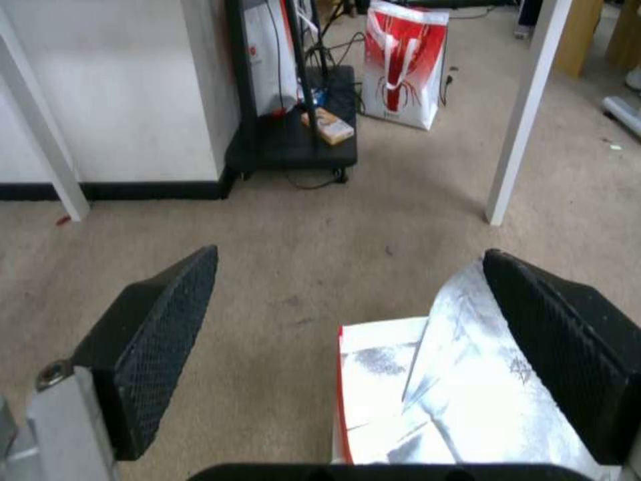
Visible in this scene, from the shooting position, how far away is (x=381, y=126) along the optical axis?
1.248 m

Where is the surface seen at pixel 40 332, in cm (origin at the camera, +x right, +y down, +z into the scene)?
(-62.0, 14.8, 70.4)

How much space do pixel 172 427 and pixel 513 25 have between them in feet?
8.317

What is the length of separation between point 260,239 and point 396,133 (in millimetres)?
643

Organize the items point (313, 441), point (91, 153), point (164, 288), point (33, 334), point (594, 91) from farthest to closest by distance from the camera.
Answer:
1. point (594, 91)
2. point (91, 153)
3. point (33, 334)
4. point (313, 441)
5. point (164, 288)

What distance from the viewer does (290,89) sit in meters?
1.046

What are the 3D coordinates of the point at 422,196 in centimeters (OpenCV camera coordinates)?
(30.2, -10.4, 96.2)

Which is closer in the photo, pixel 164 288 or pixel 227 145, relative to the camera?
pixel 164 288

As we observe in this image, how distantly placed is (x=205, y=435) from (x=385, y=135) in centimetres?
95.7

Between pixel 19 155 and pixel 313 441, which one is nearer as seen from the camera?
pixel 313 441

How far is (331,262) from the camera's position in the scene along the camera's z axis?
799mm

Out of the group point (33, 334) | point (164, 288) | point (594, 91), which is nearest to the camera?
point (164, 288)

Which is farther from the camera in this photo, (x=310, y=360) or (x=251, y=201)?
(x=251, y=201)

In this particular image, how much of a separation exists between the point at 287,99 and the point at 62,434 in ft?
3.553

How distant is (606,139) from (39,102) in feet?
5.845

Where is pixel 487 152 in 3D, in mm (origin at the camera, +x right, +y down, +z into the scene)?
(567, -232, 1102)

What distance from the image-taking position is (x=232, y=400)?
0.587 m

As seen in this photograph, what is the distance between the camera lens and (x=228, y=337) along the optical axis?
2.214 feet

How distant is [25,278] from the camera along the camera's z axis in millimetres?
811

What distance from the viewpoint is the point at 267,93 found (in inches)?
40.34

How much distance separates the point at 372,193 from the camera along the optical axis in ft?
3.198

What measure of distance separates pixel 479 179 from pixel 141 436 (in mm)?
1093

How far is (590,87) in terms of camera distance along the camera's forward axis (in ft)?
4.652
